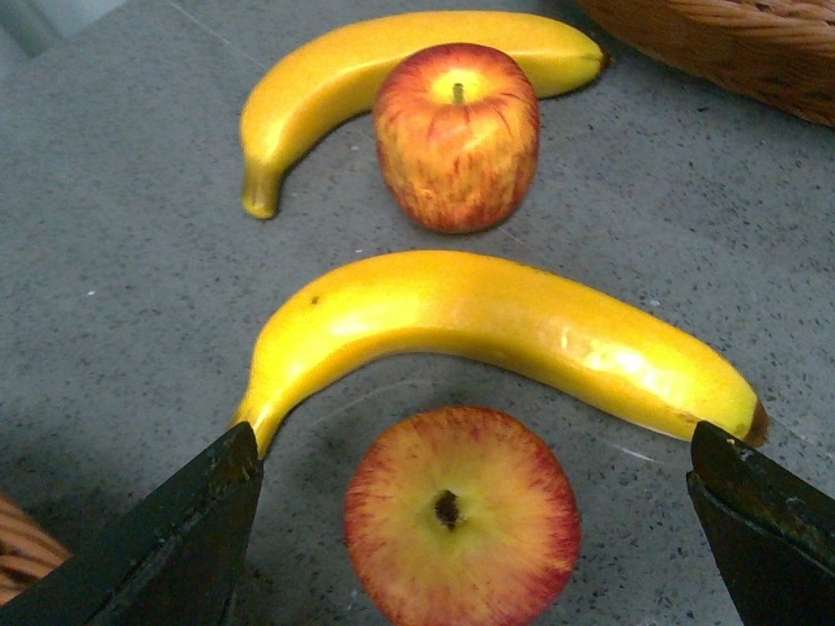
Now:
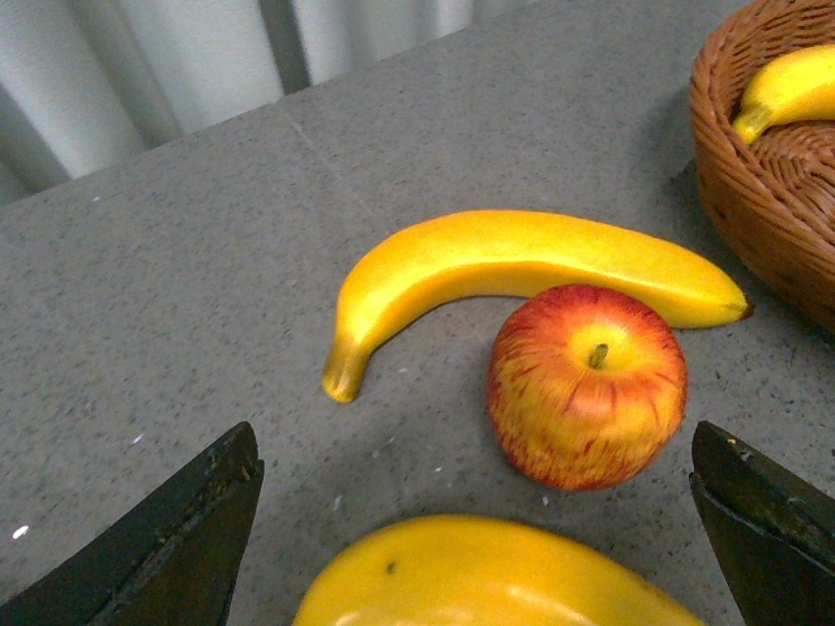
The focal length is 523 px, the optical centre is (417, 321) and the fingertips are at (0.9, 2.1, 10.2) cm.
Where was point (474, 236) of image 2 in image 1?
[350, 47]
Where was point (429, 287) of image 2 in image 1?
[321, 101]
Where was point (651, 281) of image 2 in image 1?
[514, 49]
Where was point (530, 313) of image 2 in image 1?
[392, 74]
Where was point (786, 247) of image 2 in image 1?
out of view
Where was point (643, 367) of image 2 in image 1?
[493, 92]
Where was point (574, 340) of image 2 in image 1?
[433, 86]
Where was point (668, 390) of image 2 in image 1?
[515, 104]
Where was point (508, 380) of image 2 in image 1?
[383, 132]
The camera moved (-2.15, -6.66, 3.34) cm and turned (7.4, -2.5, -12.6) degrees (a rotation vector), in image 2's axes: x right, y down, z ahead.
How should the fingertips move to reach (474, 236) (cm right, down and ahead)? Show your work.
Same point in image 1: (350, 47)
Lens distortion: small
Without the rotation = (350, 47) rotated by (-7.4, 2.5, 12.6) degrees = (427, 123)
Disparity in y = 123 - 236 = -113 px
Pixels from centre = 123 - 321 = -198 px
Depth = (focal length · move down - pixels from centre · move ahead) / disparity = (523 · (-6.66) - (-198) · 3.34) / (-113) = (-3483.18 - (-661.32)) / (-113) = -2821.86 / (-113) = 25.0 cm
Right of the camera = (x - centre x) · depth / focal length = (474 - 417) · 25.0 / 523 = 2.7 cm
Down from the camera = (y - centre y) · depth / focal length = (236 - 321) · 25.0 / 523 = -4.1 cm
From the fingertips = (right, down, depth) - fingertips = (2.7, -4.1, 25.0) - (0.9, 2.1, 10.2) = (1.8, -6.2, 14.8) cm
Would the fingertips close on that exact spot? no
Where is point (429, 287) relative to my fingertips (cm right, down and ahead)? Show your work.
Same point in image 1: (321, 101)
Lens distortion: small
Without the rotation = (321, 101) rotated by (-7.4, 2.5, 12.6) degrees = (389, 165)
Disparity in y = 165 - 287 = -122 px
Pixels from centre = 165 - 321 = -156 px
Depth = (focal length · move down - pixels from centre · move ahead) / disparity = (523 · (-6.66) - (-156) · 3.34) / (-122) = (-3483.18 - (-521.04)) / (-122) = -2962.14 / (-122) = 24.3 cm
Right of the camera = (x - centre x) · depth / focal length = (429 - 417) · 24.3 / 523 = 0.6 cm
Down from the camera = (y - centre y) · depth / focal length = (287 - 321) · 24.3 / 523 = -1.6 cm
From the fingertips = (right, down, depth) - fingertips = (0.6, -1.6, 24.3) - (0.9, 2.1, 10.2) = (-0.3, -3.7, 14.1) cm
Would the fingertips close on that exact spot? no
